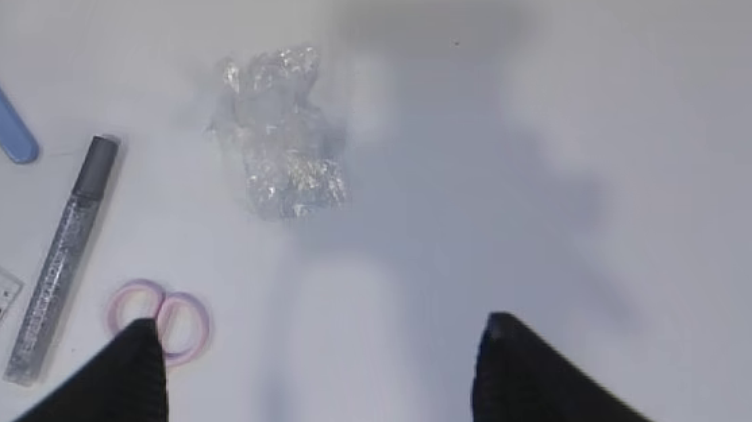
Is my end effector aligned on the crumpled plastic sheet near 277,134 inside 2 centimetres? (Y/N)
N
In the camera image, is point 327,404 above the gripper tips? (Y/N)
N
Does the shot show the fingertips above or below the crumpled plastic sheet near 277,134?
below
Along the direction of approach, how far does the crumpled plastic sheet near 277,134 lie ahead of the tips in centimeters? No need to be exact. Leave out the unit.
23
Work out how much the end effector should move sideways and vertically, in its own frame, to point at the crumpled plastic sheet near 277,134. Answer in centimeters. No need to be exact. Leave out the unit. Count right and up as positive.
[-2, -4]
